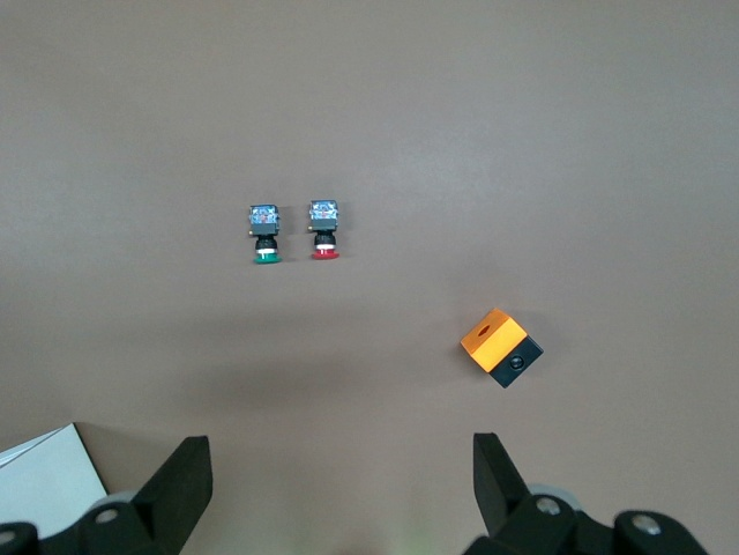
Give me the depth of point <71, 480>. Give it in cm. The depth is 61.6 cm.
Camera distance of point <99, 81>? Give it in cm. Around 61.3 cm.
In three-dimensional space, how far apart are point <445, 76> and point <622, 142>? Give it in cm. Close to 26.4 cm.
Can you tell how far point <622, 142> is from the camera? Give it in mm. I'd say 616 mm.
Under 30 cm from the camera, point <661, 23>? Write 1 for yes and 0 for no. 0
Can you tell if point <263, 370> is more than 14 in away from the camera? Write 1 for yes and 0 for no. 1
